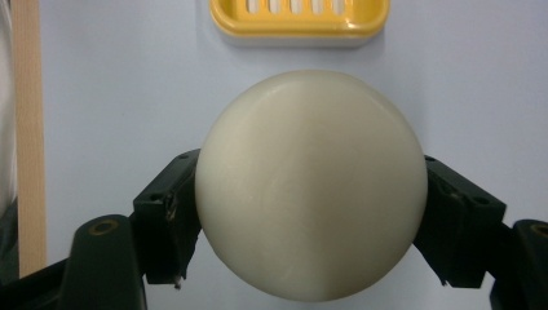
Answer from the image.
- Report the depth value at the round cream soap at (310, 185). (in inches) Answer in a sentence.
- The scene depth at the round cream soap at (310, 185) is 2.3 inches.
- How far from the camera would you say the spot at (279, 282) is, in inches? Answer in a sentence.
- The distance between the lens and the spot at (279, 282) is 2.5 inches.
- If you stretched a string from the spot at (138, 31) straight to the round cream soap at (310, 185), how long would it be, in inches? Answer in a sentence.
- The actual distance between the spot at (138, 31) and the round cream soap at (310, 185) is close to 8.8 inches.
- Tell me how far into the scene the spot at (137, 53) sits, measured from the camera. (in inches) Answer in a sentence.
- The spot at (137, 53) has a depth from the camera of 8.7 inches.
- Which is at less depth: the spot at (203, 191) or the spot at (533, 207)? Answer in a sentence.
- Measured from the camera, the closer of the spot at (203, 191) and the spot at (533, 207) is the spot at (203, 191).
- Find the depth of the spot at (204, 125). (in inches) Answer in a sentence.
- The spot at (204, 125) sits 8.9 inches from the camera.
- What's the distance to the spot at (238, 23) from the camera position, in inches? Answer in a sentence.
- The range from the camera to the spot at (238, 23) is 7.5 inches.
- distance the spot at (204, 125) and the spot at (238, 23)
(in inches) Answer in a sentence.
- In the real scene, the spot at (204, 125) and the spot at (238, 23) are separated by 3.2 inches, point to point.
